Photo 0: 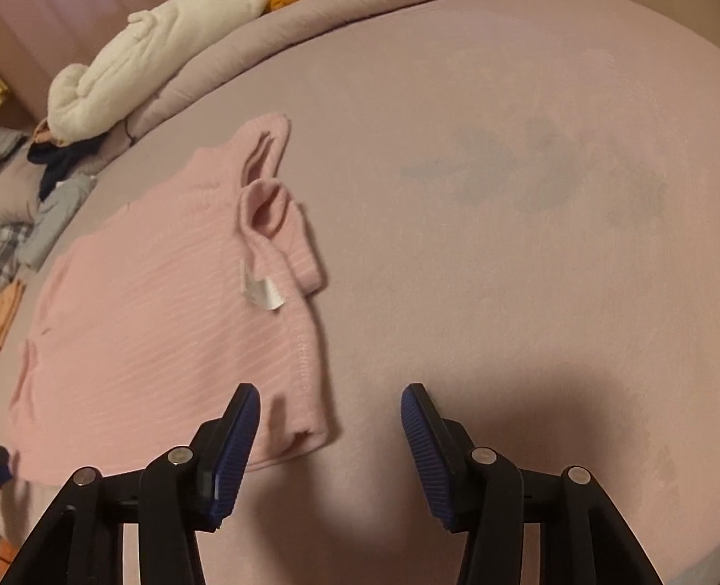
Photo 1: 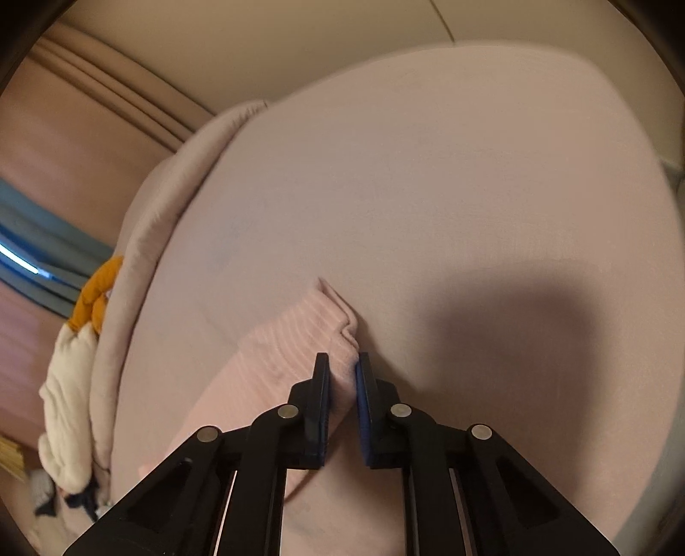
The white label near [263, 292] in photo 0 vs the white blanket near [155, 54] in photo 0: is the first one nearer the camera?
yes
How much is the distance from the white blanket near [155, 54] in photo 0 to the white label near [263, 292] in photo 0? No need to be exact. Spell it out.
six hundred twenty-five millimetres
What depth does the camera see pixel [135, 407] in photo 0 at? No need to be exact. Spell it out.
one hundred sixty-seven millimetres
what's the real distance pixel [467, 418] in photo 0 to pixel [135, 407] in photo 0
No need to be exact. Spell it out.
one hundred eighty-seven millimetres
